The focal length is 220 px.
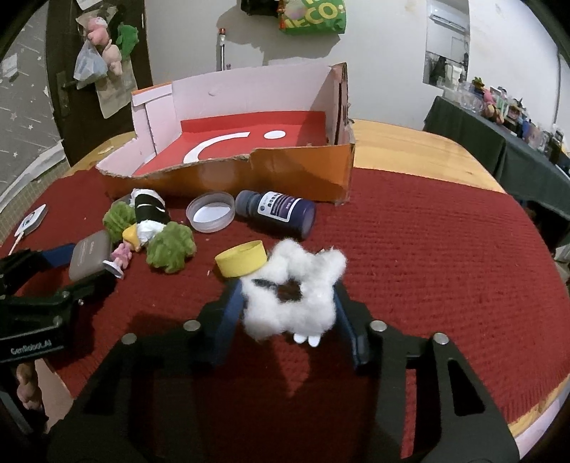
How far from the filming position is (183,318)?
0.114 meters

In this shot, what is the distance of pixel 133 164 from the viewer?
0.247 m

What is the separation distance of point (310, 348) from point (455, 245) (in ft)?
0.486

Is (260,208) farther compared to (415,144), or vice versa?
(415,144)

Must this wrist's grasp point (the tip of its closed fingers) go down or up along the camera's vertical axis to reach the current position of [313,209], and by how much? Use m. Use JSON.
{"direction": "up", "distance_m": 0.050}

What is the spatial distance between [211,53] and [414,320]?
1.478 metres

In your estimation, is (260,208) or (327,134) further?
(327,134)

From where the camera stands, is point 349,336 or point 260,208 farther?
point 260,208

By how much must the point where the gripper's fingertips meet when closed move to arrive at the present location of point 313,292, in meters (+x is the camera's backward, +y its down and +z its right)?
(0.029, -0.006, 0.013)

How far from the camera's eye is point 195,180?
0.541 feet

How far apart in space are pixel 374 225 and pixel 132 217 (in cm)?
20.2

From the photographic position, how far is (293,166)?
149mm

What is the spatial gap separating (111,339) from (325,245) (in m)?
0.165

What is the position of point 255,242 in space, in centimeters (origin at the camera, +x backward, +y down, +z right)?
(-14.0, 0.9, -1.8)

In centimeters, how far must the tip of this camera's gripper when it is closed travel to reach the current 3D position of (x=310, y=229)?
4.9

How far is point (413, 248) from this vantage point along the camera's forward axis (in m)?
0.148

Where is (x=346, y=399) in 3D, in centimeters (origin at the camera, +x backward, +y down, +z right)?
(-7.9, 8.3, 3.0)

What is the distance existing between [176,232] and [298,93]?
0.277 metres

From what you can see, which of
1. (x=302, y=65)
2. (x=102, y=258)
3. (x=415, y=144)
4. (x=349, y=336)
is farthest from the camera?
(x=415, y=144)

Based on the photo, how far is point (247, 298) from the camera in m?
0.108

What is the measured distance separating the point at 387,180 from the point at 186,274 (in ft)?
0.696

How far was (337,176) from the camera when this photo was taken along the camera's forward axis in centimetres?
15.9

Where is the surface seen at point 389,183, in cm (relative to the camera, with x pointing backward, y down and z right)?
(-21.2, -4.7, 11.2)

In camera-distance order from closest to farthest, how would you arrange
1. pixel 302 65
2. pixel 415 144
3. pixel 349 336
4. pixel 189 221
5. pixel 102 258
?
pixel 349 336 → pixel 102 258 → pixel 189 221 → pixel 302 65 → pixel 415 144

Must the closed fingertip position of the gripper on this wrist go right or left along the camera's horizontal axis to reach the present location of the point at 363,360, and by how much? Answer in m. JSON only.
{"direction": "right", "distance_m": 0.027}

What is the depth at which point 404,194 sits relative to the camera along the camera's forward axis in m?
0.199

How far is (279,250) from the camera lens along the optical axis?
0.128 meters
